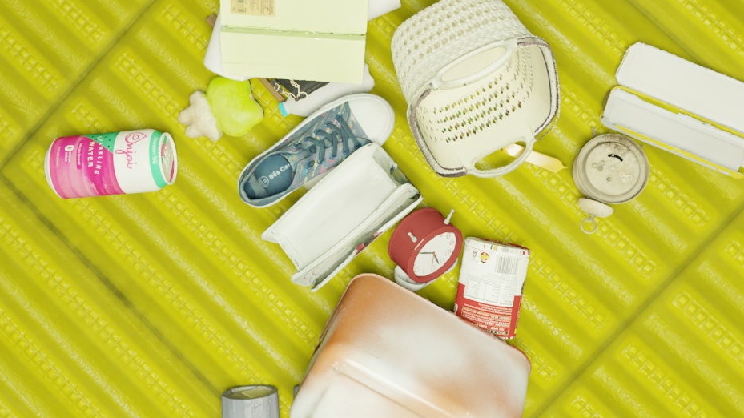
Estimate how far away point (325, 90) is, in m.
1.003
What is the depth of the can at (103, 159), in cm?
103.1
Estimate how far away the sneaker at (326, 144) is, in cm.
95.6
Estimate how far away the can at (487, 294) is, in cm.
97.7
